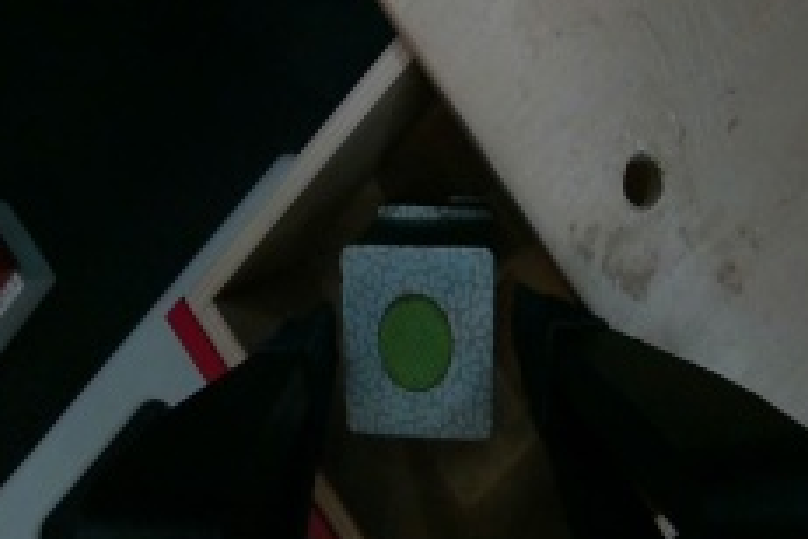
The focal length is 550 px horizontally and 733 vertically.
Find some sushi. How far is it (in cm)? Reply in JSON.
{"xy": [417, 341], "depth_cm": 13.3}
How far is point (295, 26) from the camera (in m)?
0.23
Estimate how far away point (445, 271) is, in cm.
13.1
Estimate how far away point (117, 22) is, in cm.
23.4
